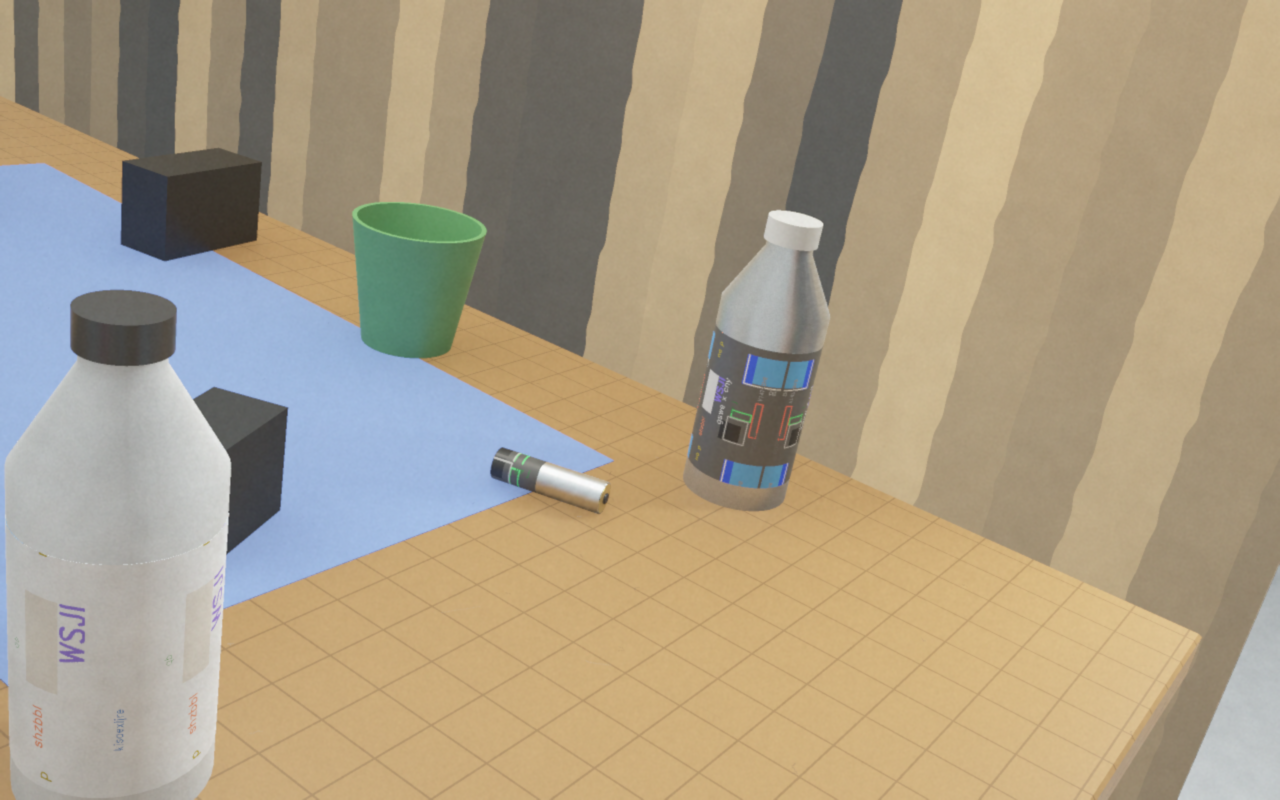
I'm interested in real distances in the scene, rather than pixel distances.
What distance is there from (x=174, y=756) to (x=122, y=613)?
0.06 meters

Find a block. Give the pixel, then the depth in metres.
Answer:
(189, 202), 0.920 metres

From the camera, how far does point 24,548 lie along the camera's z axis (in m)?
0.38

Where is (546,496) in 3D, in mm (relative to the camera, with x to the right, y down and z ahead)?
(-51, 53, 686)

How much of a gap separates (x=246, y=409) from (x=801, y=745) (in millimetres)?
298

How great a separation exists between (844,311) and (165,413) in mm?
733

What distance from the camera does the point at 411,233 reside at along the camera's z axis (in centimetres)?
86.8

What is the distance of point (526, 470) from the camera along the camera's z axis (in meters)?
0.68

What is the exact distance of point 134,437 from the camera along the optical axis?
0.38 metres

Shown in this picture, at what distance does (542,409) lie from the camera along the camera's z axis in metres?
0.80

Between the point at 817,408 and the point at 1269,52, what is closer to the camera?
the point at 1269,52

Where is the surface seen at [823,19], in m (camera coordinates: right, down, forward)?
(0.145, -0.302, 0.994)

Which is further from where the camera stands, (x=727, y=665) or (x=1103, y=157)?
(x=1103, y=157)

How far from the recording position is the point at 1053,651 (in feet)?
2.08

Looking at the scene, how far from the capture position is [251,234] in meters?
0.99

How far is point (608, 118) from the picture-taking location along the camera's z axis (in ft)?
3.73

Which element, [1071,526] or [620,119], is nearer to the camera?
[1071,526]

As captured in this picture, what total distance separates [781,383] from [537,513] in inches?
5.93

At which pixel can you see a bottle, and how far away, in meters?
[115, 569], 0.378 meters
